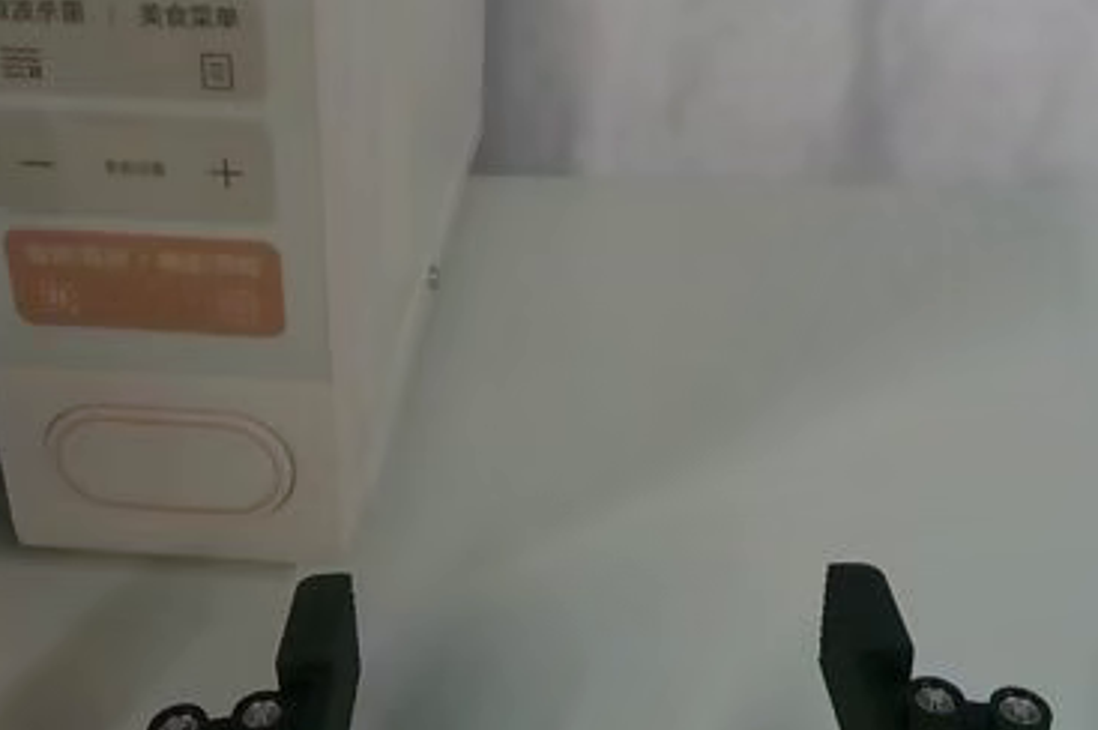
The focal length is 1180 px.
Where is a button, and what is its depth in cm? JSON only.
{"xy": [133, 459], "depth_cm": 26.8}
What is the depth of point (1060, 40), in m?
0.577
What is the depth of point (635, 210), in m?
0.494
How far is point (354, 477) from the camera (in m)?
0.276
